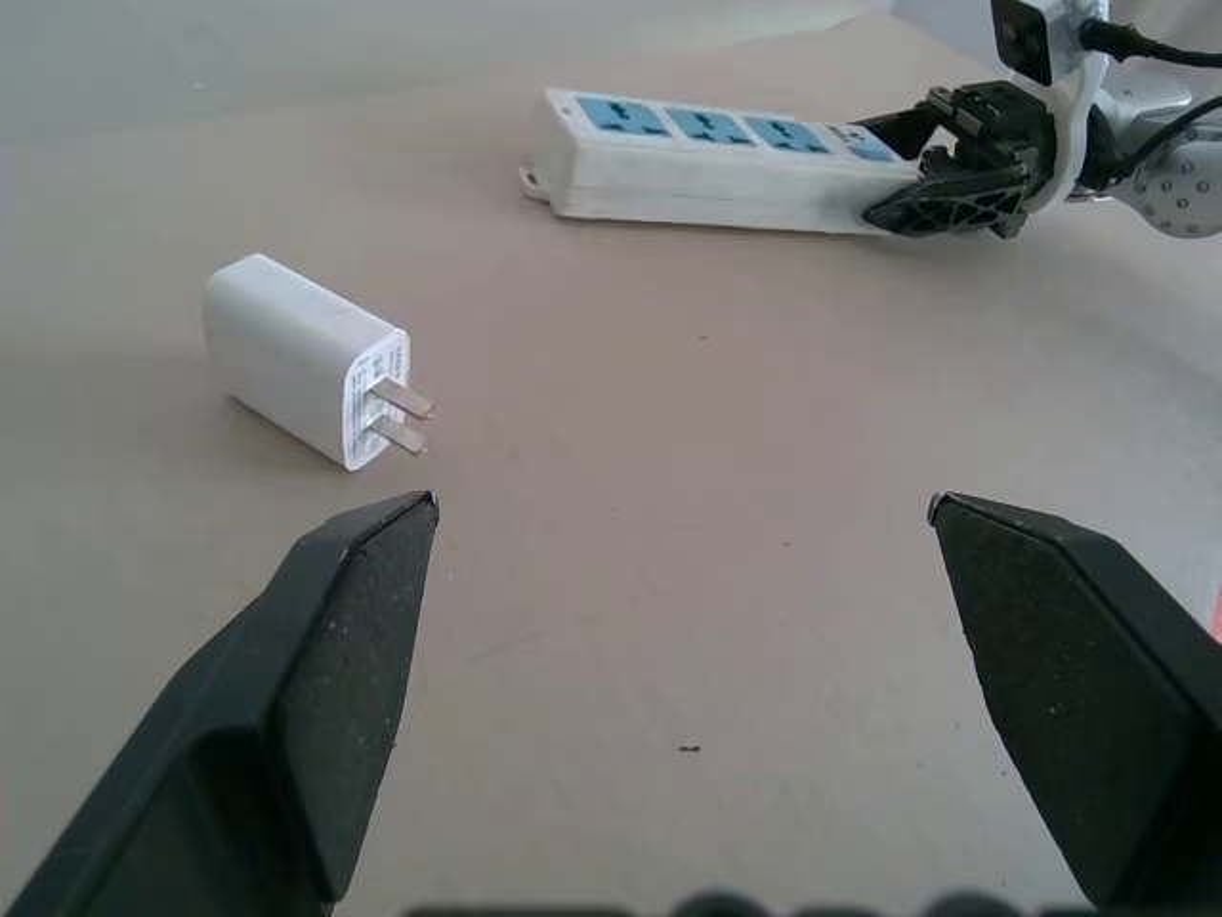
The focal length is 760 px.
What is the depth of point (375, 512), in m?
0.09
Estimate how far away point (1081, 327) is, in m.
0.39
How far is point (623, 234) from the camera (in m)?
0.34
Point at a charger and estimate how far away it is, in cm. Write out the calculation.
Position in the image: (308, 388)
Endpoints: (204, 293), (403, 418)
Apparent span = √((403 − 204)² + (418 − 293)²) = 235 px
Real span ≈ 5.9 cm
Distance = focal length × real span ÷ apparent span = 760 × 5.9 ÷ 235 = 19.1 cm
